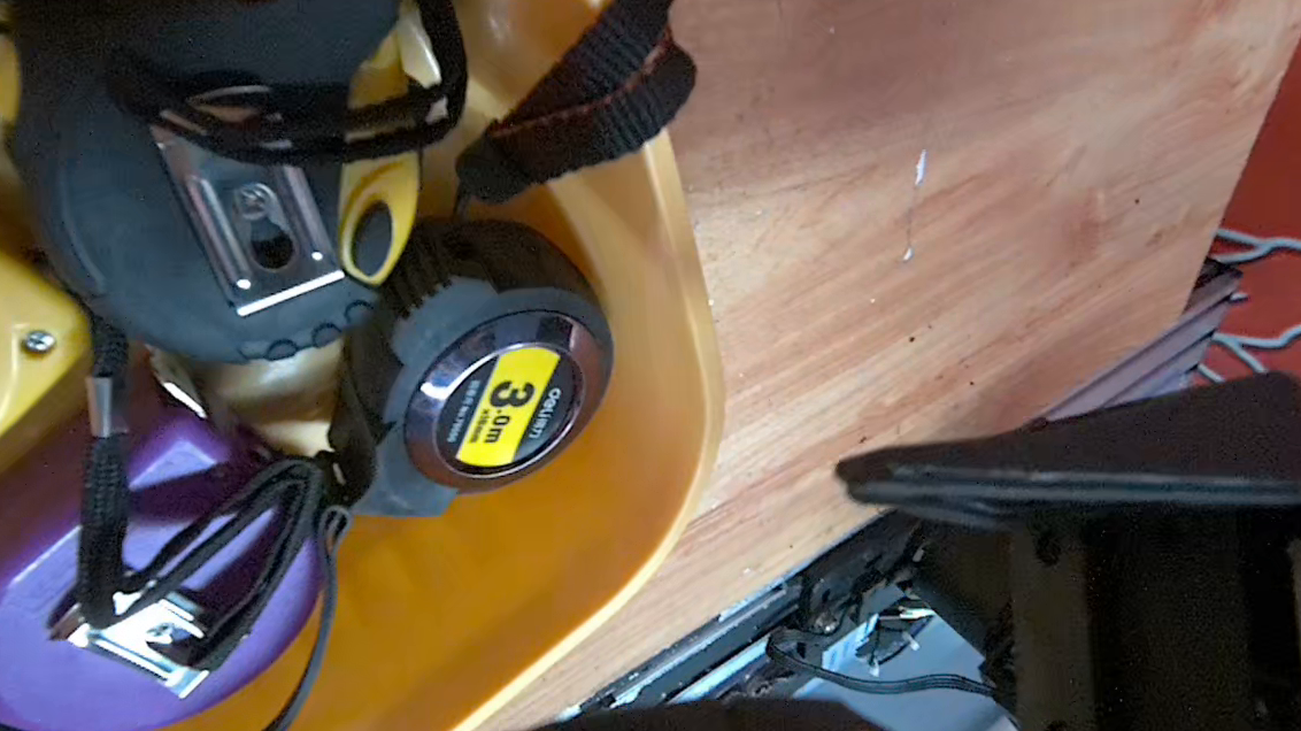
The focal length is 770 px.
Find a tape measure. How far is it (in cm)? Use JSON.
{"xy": [478, 364], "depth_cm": 16.3}
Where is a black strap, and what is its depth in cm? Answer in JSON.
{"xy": [616, 86], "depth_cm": 12.2}
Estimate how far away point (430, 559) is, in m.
0.208
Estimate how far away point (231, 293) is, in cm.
13.2
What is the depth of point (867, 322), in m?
0.314
